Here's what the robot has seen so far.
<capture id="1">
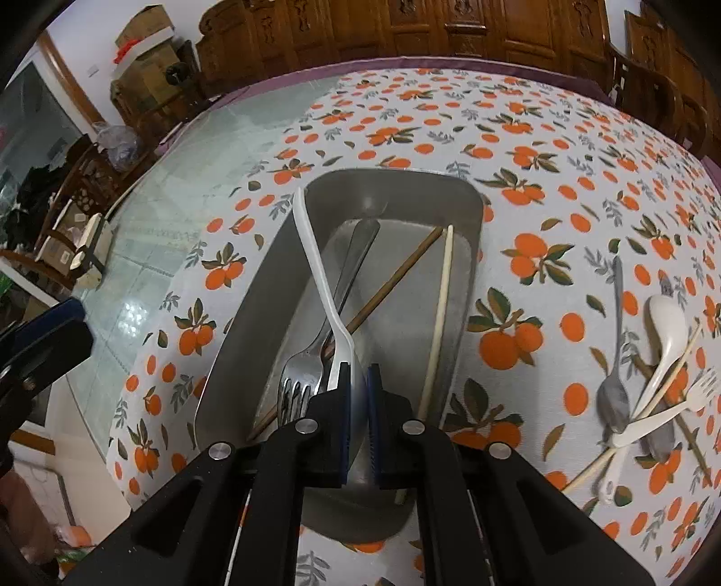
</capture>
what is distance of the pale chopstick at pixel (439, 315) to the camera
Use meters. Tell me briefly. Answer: The camera is 0.170 meters from the pale chopstick at pixel (439, 315).
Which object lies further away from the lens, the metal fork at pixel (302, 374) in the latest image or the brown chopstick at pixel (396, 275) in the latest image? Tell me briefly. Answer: The brown chopstick lies farther out.
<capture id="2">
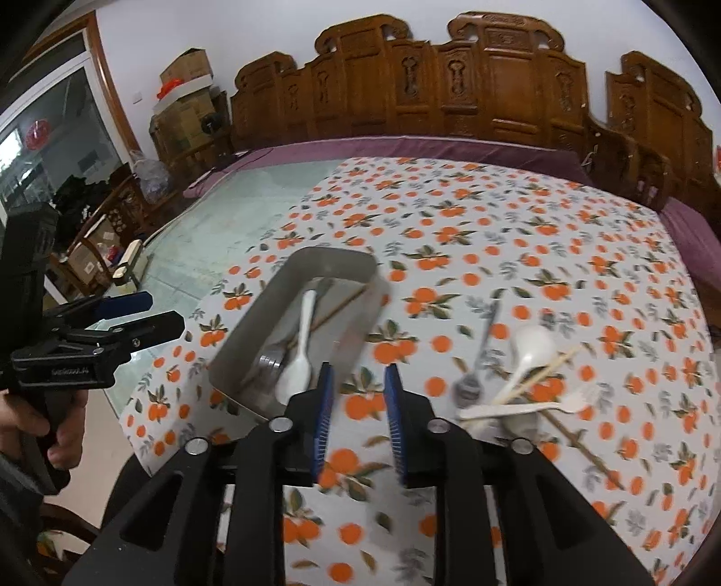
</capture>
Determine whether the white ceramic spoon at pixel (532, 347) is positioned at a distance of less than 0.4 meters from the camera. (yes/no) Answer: yes
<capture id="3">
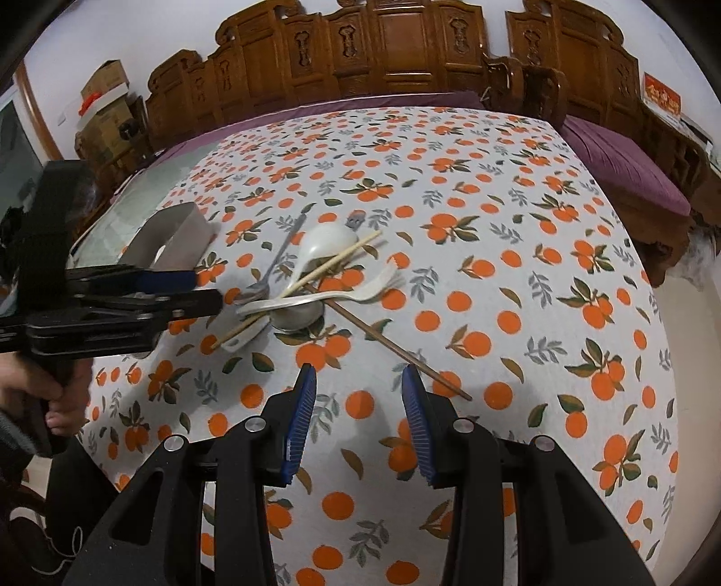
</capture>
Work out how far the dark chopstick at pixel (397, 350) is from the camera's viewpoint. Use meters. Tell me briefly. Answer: The dark chopstick at pixel (397, 350) sits about 0.202 meters away.
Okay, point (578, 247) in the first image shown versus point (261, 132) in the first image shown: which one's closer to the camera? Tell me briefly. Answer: point (578, 247) in the first image shown
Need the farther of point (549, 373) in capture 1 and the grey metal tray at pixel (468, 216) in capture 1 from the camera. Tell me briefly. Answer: It would be the grey metal tray at pixel (468, 216) in capture 1.
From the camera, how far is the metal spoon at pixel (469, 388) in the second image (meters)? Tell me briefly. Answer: I'd estimate 0.242 meters.
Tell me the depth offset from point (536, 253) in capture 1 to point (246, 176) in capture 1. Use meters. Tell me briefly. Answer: 0.140 meters farther.
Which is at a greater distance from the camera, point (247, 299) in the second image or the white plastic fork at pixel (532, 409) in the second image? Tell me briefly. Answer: Point (247, 299) in the second image is deeper.
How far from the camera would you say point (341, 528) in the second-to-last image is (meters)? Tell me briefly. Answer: Around 0.179 meters.
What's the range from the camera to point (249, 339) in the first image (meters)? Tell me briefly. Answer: About 0.161 meters.
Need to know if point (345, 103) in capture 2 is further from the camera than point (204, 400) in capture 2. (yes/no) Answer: yes
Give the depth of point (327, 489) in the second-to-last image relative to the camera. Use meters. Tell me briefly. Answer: About 0.205 meters from the camera.
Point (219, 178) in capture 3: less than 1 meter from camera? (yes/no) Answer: yes
